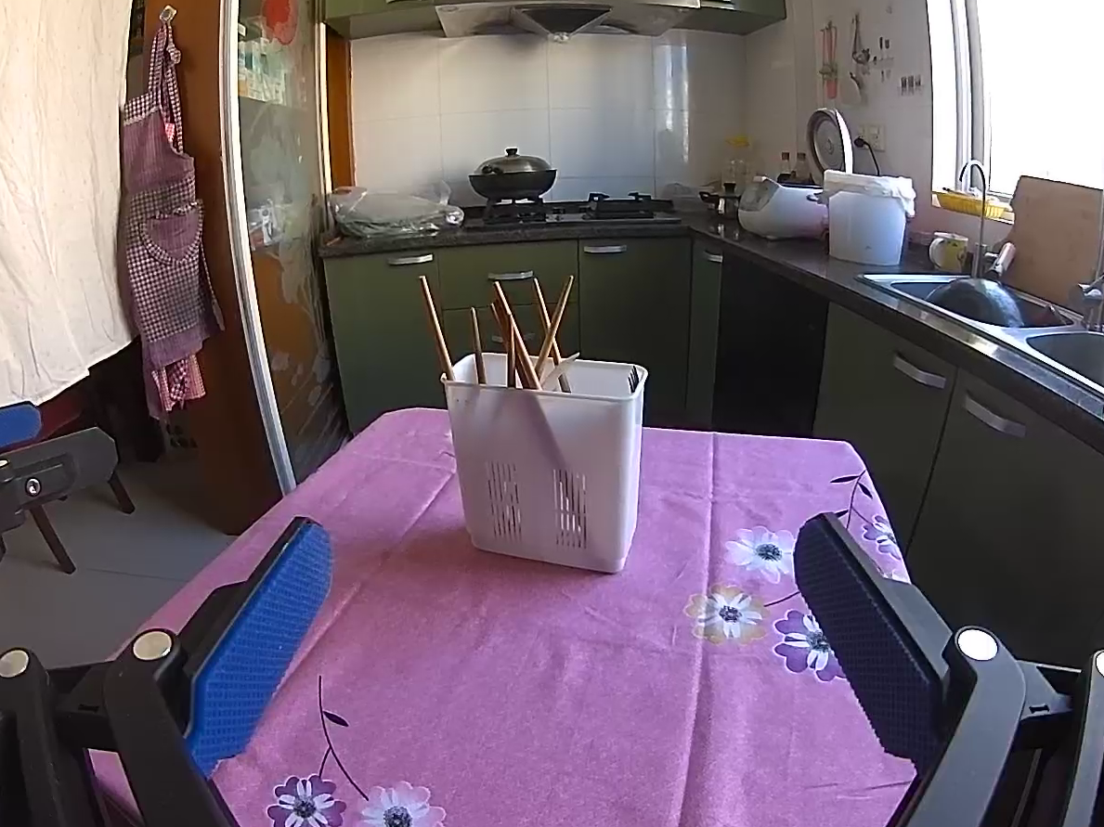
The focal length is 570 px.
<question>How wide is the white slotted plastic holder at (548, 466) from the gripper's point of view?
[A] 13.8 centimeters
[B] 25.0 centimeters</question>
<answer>[A] 13.8 centimeters</answer>
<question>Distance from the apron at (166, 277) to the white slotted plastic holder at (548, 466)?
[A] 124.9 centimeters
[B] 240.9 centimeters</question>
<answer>[A] 124.9 centimeters</answer>
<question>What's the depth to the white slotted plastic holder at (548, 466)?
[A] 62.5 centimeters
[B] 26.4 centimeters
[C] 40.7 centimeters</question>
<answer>[C] 40.7 centimeters</answer>
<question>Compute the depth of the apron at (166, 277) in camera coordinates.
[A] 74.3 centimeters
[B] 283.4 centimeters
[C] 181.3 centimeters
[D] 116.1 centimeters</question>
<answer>[D] 116.1 centimeters</answer>
